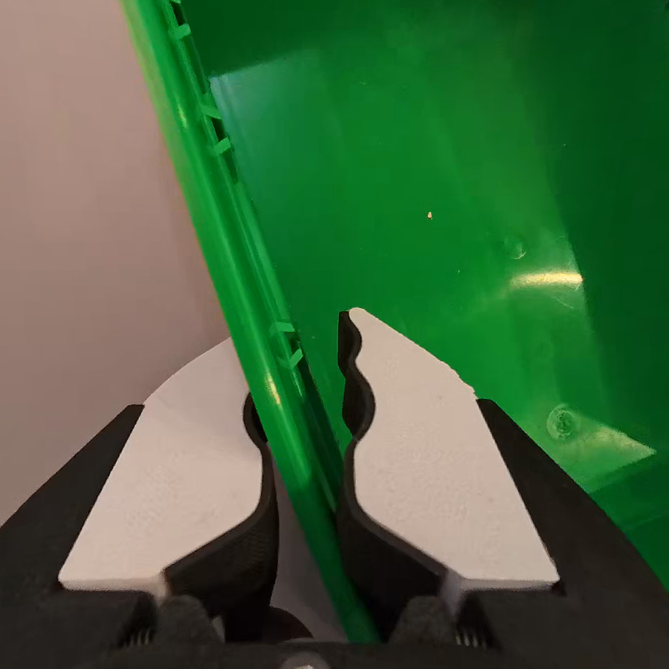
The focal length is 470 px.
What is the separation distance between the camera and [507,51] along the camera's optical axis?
0.186 m

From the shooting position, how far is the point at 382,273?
177mm

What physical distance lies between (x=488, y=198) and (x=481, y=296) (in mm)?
38

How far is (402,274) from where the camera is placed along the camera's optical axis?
0.588 feet

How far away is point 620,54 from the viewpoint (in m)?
0.194

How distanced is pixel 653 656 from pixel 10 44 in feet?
0.811

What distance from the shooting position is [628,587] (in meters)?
0.062

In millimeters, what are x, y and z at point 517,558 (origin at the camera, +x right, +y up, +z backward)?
(25, -31, -65)

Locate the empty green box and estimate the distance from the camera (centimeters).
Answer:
(475,162), 18.5 centimeters

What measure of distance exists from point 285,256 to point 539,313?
0.103 metres

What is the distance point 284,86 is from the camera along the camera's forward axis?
0.171m

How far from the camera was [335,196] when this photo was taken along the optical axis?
0.175 metres

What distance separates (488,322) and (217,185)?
125mm

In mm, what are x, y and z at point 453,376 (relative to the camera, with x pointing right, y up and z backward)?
(25, -9, -102)

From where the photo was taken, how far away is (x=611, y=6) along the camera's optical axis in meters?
0.193
